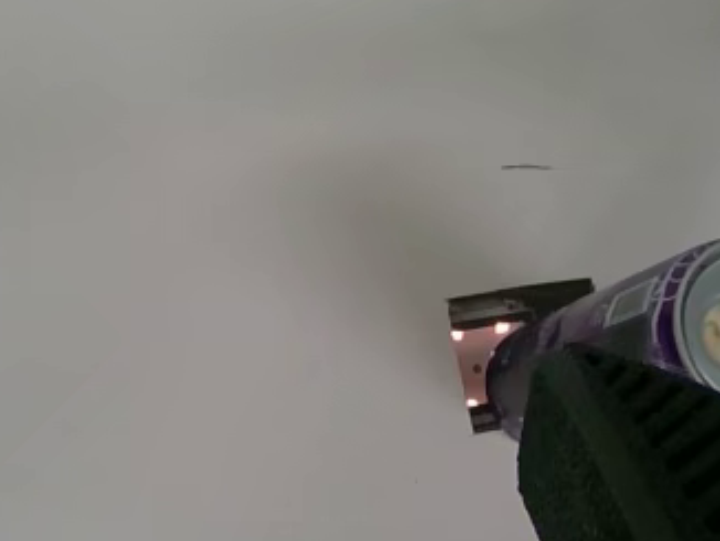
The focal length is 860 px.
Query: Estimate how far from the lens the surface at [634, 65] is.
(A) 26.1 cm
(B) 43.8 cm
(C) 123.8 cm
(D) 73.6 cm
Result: (B) 43.8 cm
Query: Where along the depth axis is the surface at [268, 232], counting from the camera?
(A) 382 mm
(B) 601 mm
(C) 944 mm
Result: (A) 382 mm
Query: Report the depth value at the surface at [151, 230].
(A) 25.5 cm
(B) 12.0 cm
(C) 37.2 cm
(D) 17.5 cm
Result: (C) 37.2 cm
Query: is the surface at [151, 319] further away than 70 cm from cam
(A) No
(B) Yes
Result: (A) No
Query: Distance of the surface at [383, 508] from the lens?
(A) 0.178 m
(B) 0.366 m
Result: (B) 0.366 m
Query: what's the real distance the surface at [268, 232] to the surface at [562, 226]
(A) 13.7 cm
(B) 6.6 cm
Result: (A) 13.7 cm
